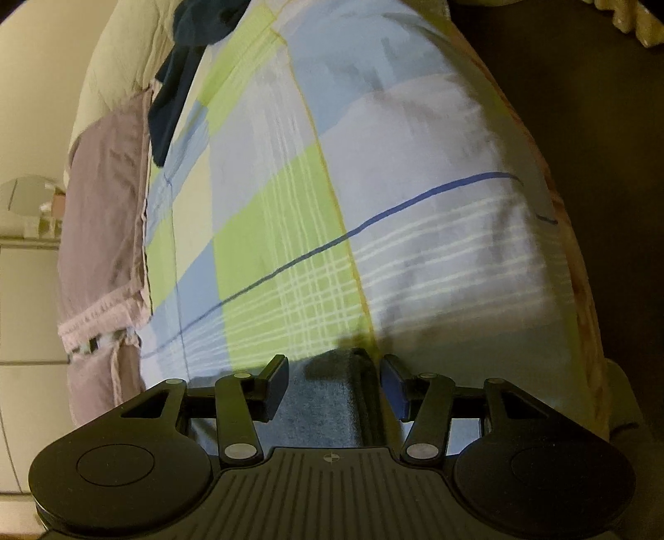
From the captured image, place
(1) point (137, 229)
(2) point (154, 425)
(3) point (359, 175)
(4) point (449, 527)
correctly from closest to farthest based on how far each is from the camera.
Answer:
1. (4) point (449, 527)
2. (2) point (154, 425)
3. (3) point (359, 175)
4. (1) point (137, 229)

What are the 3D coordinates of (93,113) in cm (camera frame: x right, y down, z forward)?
(-78.7, -60.0, 70.2)

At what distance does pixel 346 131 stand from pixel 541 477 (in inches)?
7.34

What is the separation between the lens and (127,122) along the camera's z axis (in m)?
0.637

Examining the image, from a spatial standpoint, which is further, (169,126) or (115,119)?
(115,119)

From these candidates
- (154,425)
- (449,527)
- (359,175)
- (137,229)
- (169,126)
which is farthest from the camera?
(137,229)

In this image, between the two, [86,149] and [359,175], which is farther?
[86,149]

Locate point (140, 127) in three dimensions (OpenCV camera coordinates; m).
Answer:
(-0.489, -0.429, 0.630)

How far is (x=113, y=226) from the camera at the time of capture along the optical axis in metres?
0.589

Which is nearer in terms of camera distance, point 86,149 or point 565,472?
point 565,472

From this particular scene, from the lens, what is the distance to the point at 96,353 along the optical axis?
2.067ft

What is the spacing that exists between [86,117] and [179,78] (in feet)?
2.048

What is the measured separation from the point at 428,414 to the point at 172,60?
2.312 ft

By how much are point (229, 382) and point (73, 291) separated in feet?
2.674

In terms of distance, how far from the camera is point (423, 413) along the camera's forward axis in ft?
0.241

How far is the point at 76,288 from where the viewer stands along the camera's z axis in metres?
0.612

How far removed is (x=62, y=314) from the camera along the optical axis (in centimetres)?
63.1

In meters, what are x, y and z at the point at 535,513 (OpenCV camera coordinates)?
(0.036, 0.038, 0.034)

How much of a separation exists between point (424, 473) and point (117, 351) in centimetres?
74.3

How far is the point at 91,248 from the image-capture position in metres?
0.600

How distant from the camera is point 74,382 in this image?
0.633m

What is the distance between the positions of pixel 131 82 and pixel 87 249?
0.529 m

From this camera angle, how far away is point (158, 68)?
632 millimetres
